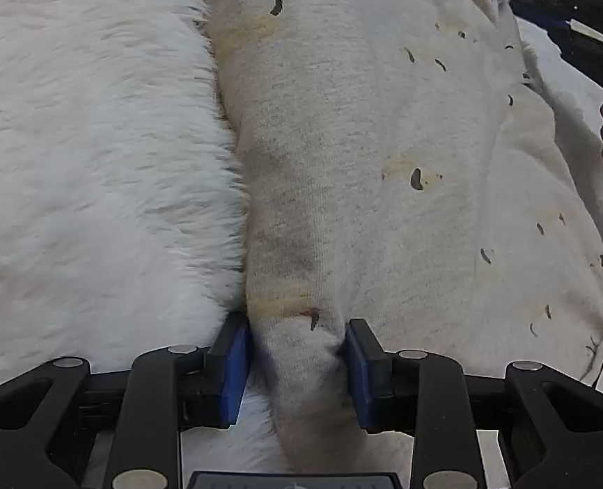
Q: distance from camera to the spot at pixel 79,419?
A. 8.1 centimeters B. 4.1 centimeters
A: A
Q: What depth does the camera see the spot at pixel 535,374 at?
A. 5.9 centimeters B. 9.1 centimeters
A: B
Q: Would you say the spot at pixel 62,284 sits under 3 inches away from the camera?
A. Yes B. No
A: B
